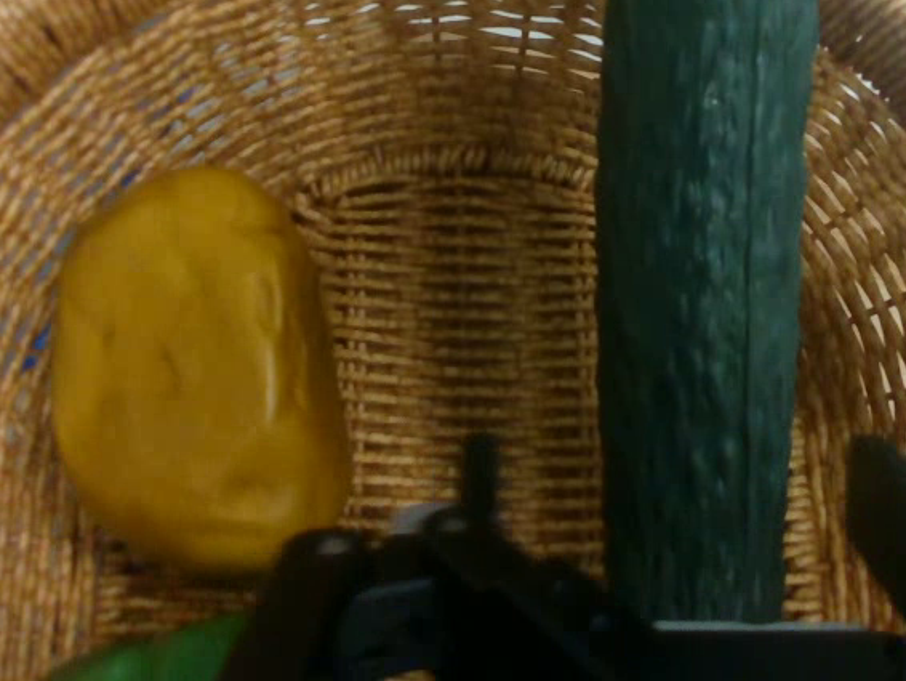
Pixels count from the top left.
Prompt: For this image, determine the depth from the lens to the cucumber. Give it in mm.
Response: 171 mm.

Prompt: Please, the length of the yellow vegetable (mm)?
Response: 87 mm.

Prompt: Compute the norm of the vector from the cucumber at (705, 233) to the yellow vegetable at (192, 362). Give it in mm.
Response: 107 mm.

